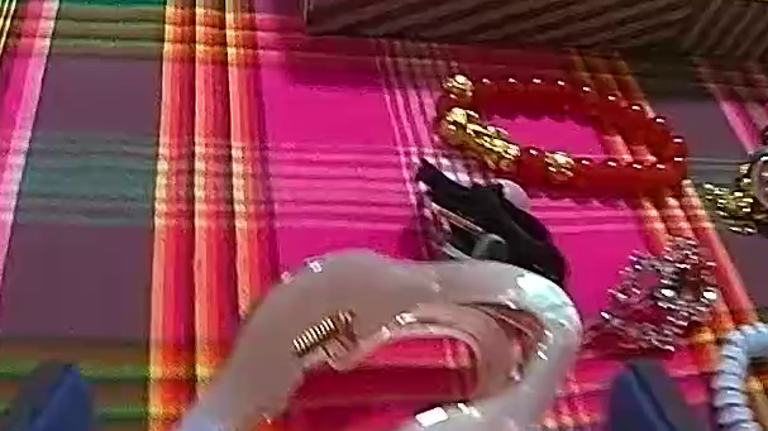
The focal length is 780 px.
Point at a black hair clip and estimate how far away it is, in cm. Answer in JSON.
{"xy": [464, 221], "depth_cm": 19.6}
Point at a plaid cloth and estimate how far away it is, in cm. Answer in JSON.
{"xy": [79, 135], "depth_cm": 20.7}
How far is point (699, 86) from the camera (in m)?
0.286
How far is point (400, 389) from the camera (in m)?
0.173
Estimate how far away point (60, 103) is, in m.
0.214
